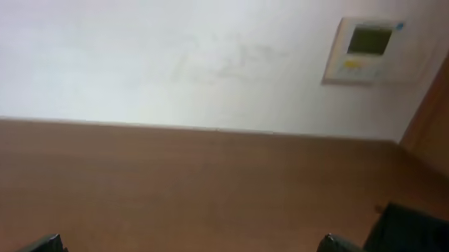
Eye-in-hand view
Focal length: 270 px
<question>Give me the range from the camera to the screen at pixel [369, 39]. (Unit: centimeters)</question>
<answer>approximately 55.3 cm</answer>
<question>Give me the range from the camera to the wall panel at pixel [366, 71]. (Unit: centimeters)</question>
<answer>approximately 58.7 cm</answer>
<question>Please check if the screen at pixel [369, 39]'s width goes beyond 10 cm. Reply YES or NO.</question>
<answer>NO</answer>
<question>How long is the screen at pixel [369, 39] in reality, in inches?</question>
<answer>approximately 3.1 in</answer>
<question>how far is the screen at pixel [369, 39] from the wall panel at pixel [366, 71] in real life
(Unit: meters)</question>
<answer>approximately 0.067 m</answer>
